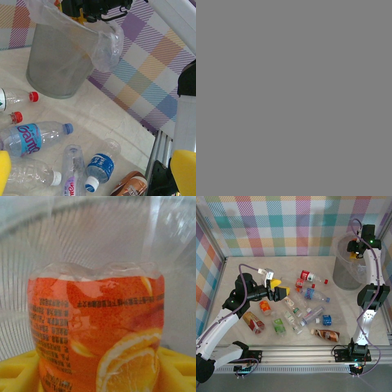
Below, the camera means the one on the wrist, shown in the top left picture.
the spot at pixel <0, 123>–the blue-labelled bottle located at <30, 136> distance ... 84 millimeters.
sensor-to-blue-labelled bottle located at <30, 136> distance ... 347 millimeters.
nearest to cam (the spot at pixel <156, 28>|the spot at pixel <179, 93>) ... The spot at pixel <179, 93>.
closer: the spot at pixel <136, 176> or the spot at pixel <0, 123> ... The spot at pixel <0, 123>.
camera-to-spot at pixel <185, 122> distance ... 399 millimeters.
the spot at pixel <73, 83> camera range ... 550 millimeters.
the spot at pixel <25, 155> distance to camera ... 354 millimeters.
spatial distance the spot at pixel <156, 28> to the spot at pixel <136, 176> ... 553 millimeters.
